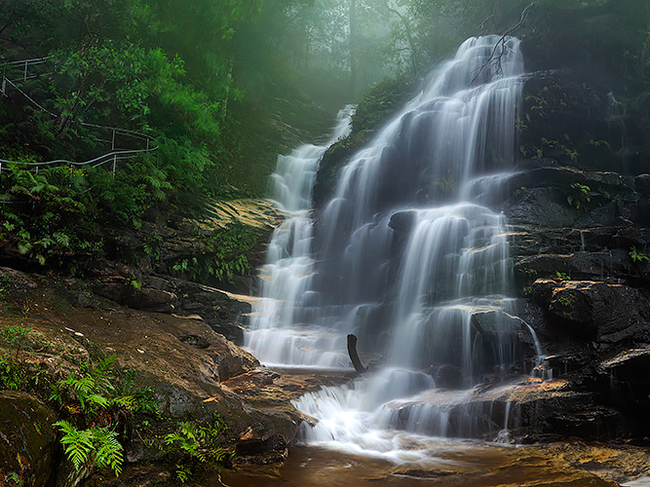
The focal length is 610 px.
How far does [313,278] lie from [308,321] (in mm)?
1340

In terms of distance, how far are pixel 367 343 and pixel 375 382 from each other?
205 centimetres

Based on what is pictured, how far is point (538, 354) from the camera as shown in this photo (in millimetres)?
9816

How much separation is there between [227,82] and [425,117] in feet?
18.6

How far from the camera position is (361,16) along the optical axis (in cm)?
3676

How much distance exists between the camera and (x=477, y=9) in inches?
894

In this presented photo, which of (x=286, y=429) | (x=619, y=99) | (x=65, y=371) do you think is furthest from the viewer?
(x=619, y=99)

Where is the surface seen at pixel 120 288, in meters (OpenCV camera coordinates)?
(-3.34, 0.75, 10.54)

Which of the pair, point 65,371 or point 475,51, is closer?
point 65,371

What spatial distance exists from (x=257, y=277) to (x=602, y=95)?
33.7ft

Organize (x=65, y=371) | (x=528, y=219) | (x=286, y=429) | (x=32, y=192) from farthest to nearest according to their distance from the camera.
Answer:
(x=528, y=219), (x=32, y=192), (x=286, y=429), (x=65, y=371)

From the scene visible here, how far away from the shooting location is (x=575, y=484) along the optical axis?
652cm

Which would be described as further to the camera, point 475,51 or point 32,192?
point 475,51

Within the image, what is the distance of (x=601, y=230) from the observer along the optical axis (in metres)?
11.7

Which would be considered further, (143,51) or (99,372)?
(143,51)

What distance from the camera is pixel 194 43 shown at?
16.4 meters

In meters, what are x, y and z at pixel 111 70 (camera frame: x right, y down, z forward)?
(-4.14, -3.40, 12.52)

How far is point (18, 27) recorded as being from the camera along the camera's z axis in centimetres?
1392

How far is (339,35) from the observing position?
3559cm

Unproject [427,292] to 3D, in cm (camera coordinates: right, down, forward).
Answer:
(208, 98, 1214)

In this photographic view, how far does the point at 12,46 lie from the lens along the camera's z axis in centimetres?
1508

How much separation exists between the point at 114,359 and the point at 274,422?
7.10ft

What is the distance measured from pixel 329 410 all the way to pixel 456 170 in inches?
351
